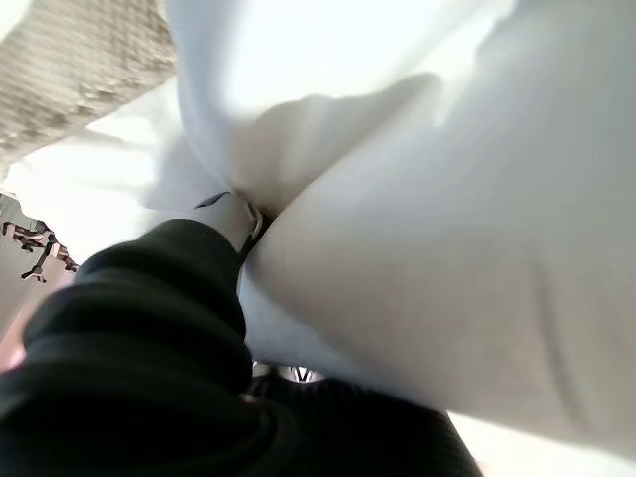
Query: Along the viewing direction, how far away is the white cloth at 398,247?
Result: 10.2 centimeters
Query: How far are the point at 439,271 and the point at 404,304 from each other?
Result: 1.7 centimeters
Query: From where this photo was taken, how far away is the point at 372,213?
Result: 10.3 centimeters
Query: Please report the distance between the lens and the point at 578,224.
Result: 10.0 centimeters
